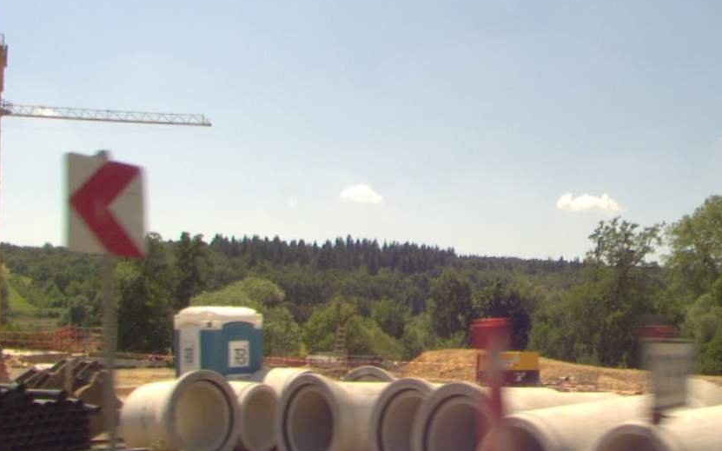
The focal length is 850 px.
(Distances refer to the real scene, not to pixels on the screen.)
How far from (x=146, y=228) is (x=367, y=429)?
6859 millimetres

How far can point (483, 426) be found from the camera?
31.9 ft

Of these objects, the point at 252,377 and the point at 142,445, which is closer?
the point at 142,445

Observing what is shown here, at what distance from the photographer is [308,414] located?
11887 millimetres

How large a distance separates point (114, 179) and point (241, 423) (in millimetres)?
8716

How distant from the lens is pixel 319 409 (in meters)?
12.0

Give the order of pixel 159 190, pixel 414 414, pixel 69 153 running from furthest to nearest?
pixel 414 414, pixel 159 190, pixel 69 153

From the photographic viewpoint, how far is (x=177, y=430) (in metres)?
12.1

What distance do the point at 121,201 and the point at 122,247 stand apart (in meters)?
0.24

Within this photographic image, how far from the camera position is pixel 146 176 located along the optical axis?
504 centimetres

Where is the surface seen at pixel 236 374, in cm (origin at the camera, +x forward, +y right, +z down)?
(1491, -211, 248)

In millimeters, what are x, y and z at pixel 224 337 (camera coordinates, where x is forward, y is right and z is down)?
(14832, -2275, 1847)

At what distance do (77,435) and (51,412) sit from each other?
392 mm

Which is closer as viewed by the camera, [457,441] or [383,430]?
[457,441]

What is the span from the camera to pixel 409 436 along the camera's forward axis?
10.7m

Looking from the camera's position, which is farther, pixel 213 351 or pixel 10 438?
pixel 213 351

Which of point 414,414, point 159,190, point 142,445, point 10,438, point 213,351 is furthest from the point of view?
point 213,351

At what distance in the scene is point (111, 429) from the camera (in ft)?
55.8

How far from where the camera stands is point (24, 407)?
33.1ft

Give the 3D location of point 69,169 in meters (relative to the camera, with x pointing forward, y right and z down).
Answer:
(4.69, -1.47, -0.26)

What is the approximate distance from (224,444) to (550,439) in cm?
676

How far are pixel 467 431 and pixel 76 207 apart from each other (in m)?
6.03

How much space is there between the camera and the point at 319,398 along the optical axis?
1185 cm
